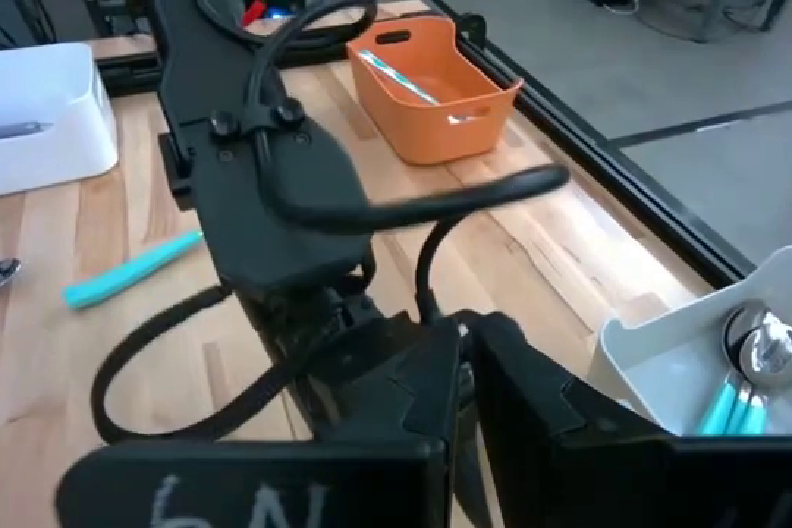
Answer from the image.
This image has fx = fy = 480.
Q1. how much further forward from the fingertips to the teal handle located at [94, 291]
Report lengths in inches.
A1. 9 inches more.

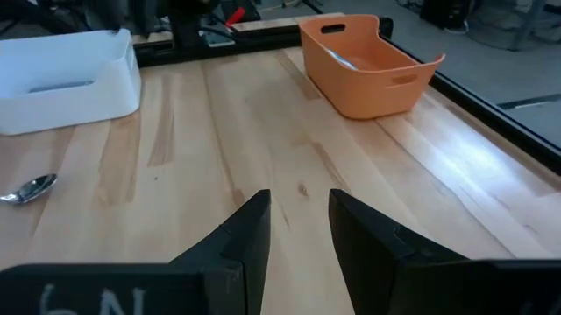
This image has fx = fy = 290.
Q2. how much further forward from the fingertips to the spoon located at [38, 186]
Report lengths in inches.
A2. 7 inches more.

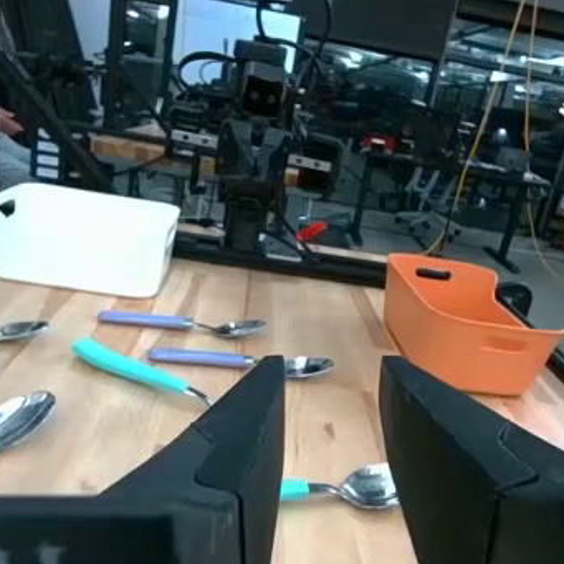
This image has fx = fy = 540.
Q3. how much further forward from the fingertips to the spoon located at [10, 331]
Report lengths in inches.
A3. 12 inches more.

